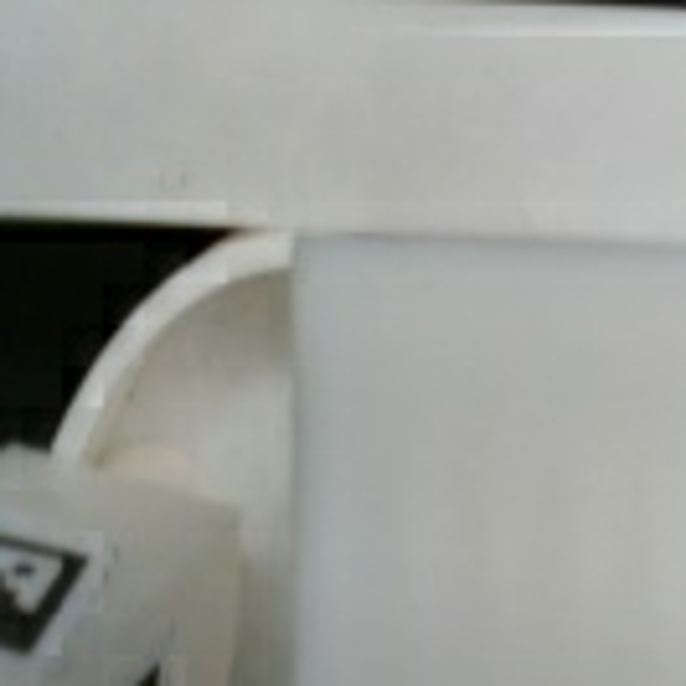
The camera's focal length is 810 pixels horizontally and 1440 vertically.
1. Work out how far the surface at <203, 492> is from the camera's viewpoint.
15.8 cm
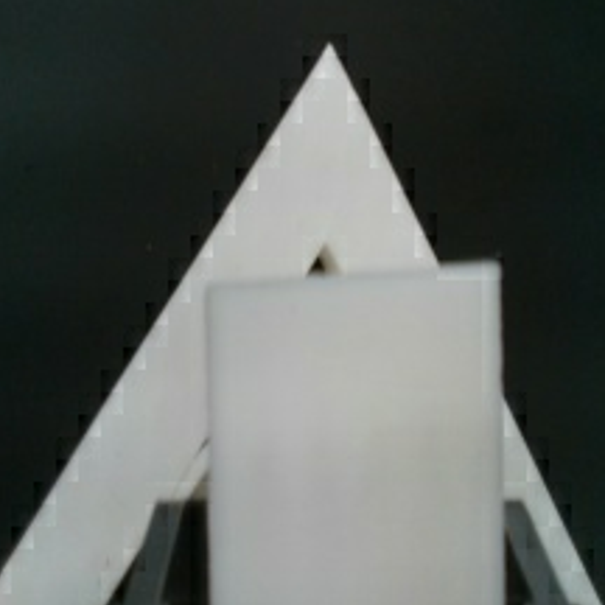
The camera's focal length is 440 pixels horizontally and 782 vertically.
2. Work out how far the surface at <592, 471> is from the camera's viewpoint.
16.0 cm
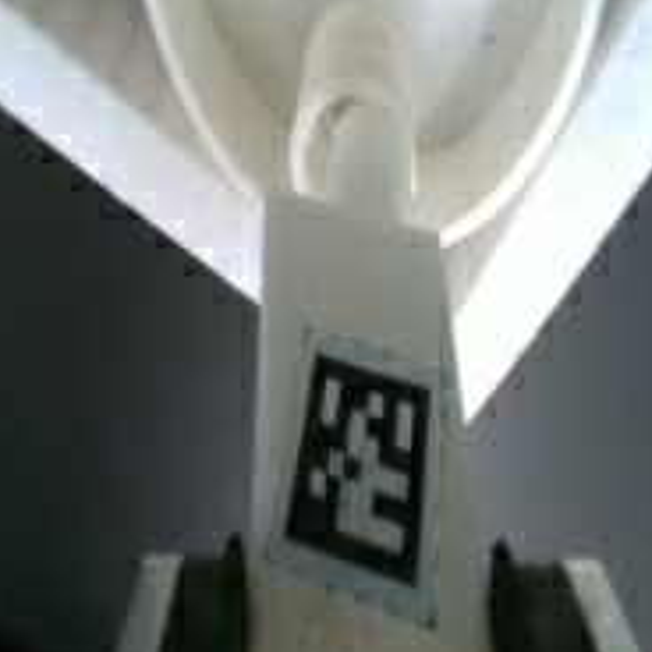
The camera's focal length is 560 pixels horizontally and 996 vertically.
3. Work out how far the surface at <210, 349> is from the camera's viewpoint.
22.9 cm
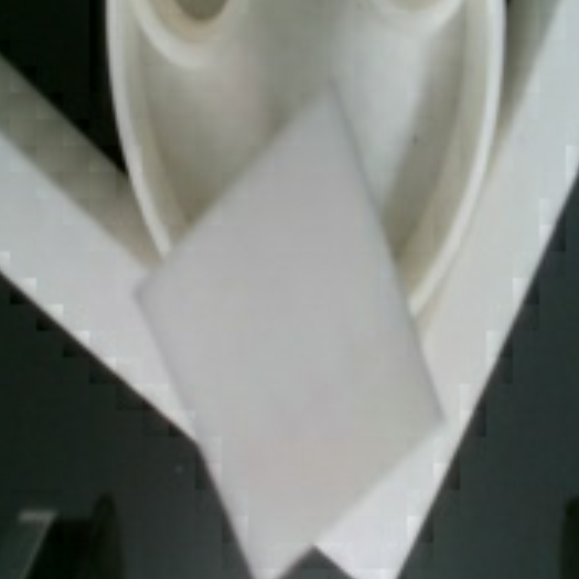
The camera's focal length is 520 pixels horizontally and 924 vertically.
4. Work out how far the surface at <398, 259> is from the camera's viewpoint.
16.2 cm
